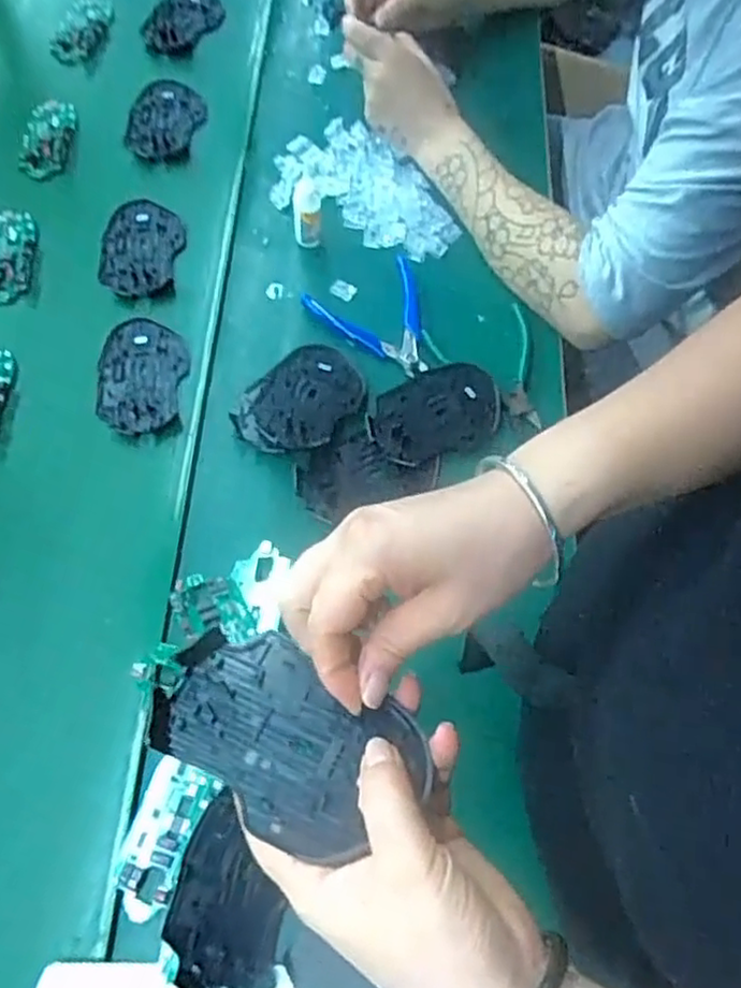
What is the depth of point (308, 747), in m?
0.30
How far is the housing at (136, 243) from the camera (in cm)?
67.4
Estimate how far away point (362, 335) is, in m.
0.63
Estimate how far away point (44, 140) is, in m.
0.73
